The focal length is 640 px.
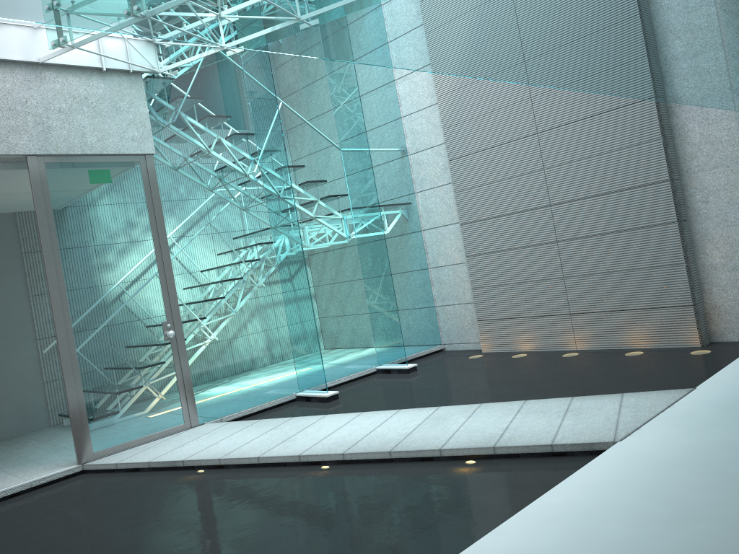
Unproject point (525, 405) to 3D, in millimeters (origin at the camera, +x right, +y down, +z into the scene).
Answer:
(895, 865, 3682)

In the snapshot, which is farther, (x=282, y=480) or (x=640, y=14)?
(x=640, y=14)

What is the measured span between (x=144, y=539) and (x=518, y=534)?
1654mm

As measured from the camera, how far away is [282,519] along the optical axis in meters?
2.74

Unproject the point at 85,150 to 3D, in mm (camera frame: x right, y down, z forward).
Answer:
(-1961, -722, 4418)

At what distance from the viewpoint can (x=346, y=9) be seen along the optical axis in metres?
1.99

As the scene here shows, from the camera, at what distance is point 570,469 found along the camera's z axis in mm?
2723

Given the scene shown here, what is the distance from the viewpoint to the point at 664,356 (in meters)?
4.57

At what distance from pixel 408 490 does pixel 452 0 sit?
2.04 meters

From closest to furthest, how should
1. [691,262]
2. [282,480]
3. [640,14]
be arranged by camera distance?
[282,480]
[640,14]
[691,262]

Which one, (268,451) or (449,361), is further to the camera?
(449,361)

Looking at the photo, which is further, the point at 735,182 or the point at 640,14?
the point at 735,182

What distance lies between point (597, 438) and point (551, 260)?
8.96ft

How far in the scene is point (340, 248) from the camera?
5.90m

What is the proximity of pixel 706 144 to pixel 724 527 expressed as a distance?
3.48 meters

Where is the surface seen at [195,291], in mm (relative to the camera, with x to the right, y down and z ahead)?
(-1325, 276, 4862)

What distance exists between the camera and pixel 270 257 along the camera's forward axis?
212 inches

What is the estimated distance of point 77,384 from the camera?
4.21m

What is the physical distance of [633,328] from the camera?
501 centimetres

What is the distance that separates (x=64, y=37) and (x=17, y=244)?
103 inches

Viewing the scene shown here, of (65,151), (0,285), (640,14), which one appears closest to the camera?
(640,14)

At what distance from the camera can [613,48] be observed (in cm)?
326

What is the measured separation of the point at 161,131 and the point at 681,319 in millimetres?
4138
